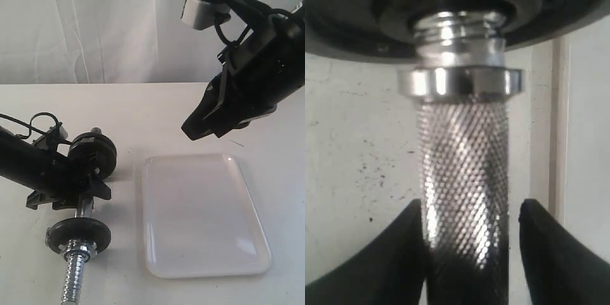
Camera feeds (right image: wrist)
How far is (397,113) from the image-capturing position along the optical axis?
0.12 m

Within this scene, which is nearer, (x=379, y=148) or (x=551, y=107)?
(x=379, y=148)

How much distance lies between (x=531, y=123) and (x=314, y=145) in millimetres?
109

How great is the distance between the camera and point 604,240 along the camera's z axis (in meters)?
0.24

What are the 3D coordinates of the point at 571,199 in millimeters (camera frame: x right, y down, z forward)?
(75, 31, 204)

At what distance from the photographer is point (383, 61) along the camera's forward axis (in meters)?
0.11

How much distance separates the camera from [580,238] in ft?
0.71

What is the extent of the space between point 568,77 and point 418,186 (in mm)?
114

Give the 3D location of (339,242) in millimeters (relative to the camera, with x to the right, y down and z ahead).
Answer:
(-42, 32, 116)

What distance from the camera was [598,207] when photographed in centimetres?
22.8

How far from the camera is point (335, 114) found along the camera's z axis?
0.356 ft

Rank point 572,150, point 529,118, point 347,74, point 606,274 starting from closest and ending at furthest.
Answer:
point 606,274, point 347,74, point 529,118, point 572,150

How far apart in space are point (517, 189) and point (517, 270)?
0.05 m

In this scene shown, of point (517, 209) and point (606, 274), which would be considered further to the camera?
point (517, 209)

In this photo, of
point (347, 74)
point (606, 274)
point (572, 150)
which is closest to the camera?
point (606, 274)

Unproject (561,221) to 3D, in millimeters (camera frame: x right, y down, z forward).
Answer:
(67, 44, 200)

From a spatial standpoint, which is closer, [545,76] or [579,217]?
[545,76]

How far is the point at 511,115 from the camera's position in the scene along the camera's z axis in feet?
0.52

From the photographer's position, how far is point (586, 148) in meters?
0.21

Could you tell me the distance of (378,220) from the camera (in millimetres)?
124

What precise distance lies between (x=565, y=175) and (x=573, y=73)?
0.06 m

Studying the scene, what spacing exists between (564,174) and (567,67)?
6.5cm
